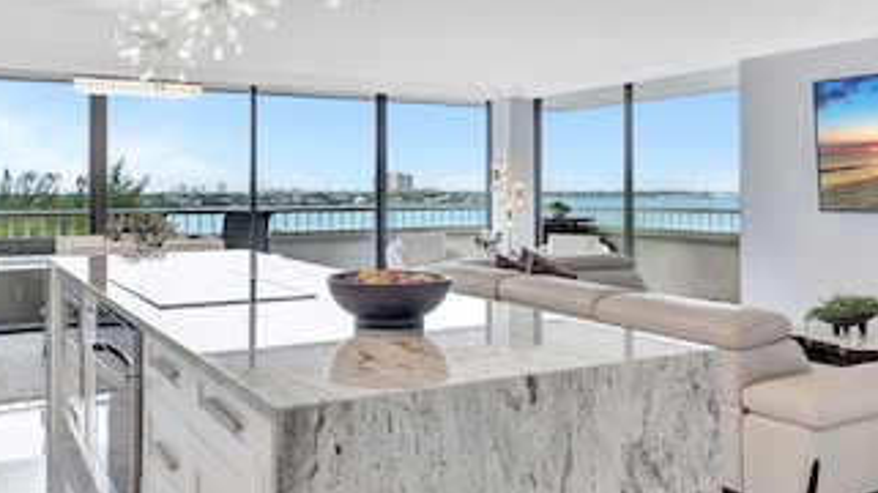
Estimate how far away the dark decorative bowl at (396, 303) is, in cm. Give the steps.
Endpoints: (328, 291), (449, 291)
Actual size ≈ 31.1 cm
Size in the image = 449 - 328 = 121 px
Focal length ≈ 810 px
Distance = focal length · actual size / size in the image = 810 · 31.1 / 121 = 208.2 cm
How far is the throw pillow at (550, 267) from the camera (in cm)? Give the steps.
Endpoints: (522, 267), (576, 274)
Actual size ≈ 35.9 cm
Size in the image = √((576 - 522)² + (274 - 267)²) = 54 px
Distance = focal length · actual size / size in the image = 810 · 35.9 / 54 = 538.5 cm
